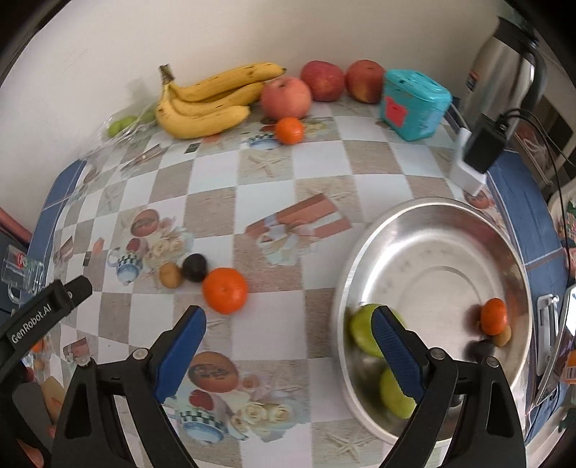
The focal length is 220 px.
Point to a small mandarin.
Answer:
[494,316]

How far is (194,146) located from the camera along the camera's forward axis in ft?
0.931

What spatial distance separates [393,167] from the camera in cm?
23.2

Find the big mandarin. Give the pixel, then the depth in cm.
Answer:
[225,290], 16.8 cm

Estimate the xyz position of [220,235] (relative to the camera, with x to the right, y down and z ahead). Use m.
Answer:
(-0.069, -0.012, 0.222)

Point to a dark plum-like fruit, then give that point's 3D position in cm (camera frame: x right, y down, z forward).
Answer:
[194,267], at (-8.5, 1.8, 19.1)

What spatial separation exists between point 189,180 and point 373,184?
0.224 metres

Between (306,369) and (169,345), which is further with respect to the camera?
(306,369)

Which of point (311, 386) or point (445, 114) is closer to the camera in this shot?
point (311, 386)

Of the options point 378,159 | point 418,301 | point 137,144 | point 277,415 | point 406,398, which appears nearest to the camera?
point 406,398

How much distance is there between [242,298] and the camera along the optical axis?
17.4 centimetres

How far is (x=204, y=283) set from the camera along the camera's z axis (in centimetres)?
17.3

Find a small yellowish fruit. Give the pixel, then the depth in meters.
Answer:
(170, 274), 0.193 meters

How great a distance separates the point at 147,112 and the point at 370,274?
0.435 metres

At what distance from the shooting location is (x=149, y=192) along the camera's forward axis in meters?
0.262

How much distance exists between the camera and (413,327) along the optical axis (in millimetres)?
166

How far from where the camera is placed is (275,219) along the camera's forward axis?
22.2 cm

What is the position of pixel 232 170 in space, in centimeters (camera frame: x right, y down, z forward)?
(-6.6, -9.4, 25.3)

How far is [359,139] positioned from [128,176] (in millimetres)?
362

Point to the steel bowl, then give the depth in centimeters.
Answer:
[425,230], 19.0 centimeters

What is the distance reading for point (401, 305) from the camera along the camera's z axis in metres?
0.175

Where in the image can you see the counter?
[274, 180]

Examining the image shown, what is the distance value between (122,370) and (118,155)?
1.514 ft
